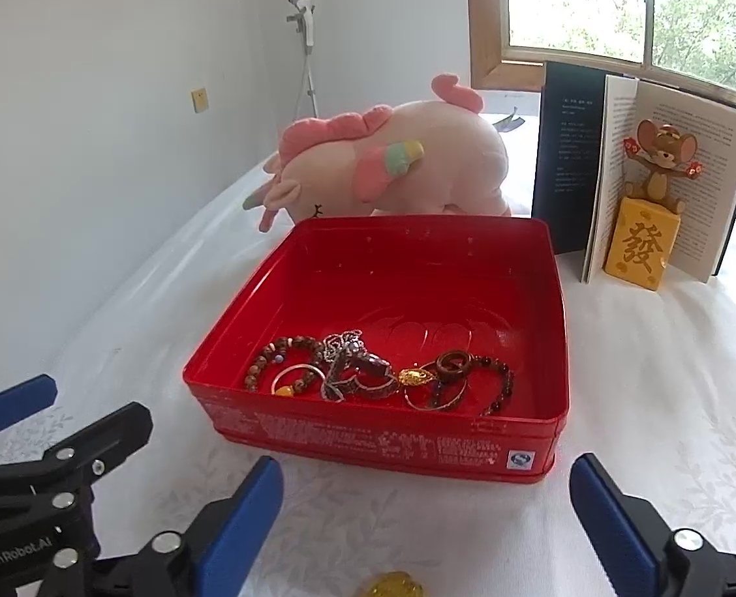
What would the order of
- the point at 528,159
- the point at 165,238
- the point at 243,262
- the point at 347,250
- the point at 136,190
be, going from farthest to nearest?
the point at 165,238 → the point at 136,190 → the point at 528,159 → the point at 243,262 → the point at 347,250

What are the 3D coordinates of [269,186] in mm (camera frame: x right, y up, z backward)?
(-121, 137, -462)

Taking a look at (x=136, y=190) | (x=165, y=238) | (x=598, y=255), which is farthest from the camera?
(x=165, y=238)

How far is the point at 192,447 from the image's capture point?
0.937ft

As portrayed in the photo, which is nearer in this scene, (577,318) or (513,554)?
(513,554)

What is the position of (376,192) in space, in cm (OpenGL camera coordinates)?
(0.6, 11.0, -40.4)

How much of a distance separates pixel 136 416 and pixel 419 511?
0.17m

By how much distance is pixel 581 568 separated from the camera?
0.16m

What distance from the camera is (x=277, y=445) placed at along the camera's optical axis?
26.2 cm

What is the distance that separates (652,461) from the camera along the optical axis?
201 mm

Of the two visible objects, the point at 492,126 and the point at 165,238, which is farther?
the point at 165,238

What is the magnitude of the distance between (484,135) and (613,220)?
17.5 centimetres

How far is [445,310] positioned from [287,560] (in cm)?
25.1

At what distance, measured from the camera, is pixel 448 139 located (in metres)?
0.42

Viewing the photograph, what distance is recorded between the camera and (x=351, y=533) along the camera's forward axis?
212 mm

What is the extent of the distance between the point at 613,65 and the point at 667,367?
1.81 meters

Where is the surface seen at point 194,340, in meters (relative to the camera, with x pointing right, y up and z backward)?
(-0.187, -0.040, -0.398)

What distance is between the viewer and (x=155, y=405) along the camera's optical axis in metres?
0.33

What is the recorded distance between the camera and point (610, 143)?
0.946 ft

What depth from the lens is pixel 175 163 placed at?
4.262 ft

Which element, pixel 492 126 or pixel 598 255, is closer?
pixel 598 255

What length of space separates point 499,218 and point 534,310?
0.09 m

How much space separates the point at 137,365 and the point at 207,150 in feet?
4.31
